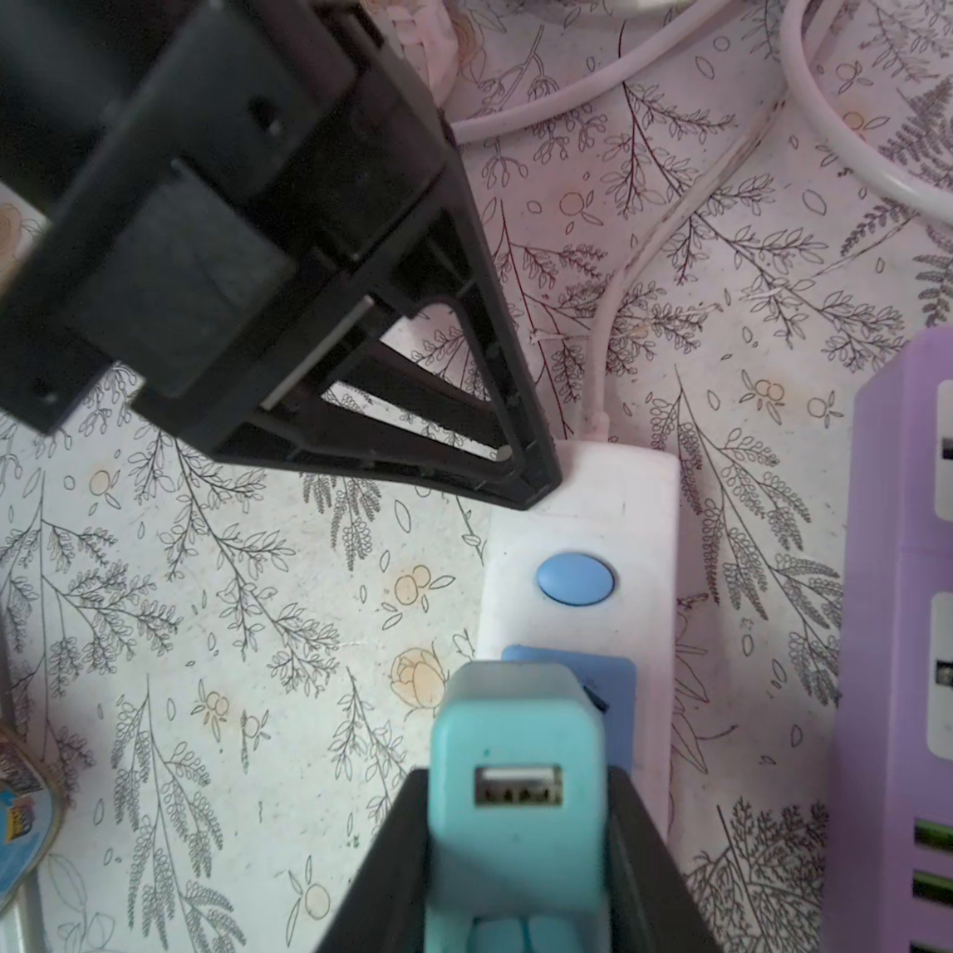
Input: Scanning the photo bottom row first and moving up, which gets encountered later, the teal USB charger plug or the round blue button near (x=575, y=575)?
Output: the round blue button
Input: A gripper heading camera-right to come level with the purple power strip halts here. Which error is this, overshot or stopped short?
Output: stopped short
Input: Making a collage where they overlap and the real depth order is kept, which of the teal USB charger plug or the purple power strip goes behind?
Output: the purple power strip
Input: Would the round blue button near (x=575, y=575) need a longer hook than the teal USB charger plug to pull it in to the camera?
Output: yes
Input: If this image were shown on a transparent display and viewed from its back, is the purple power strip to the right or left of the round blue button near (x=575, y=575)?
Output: left
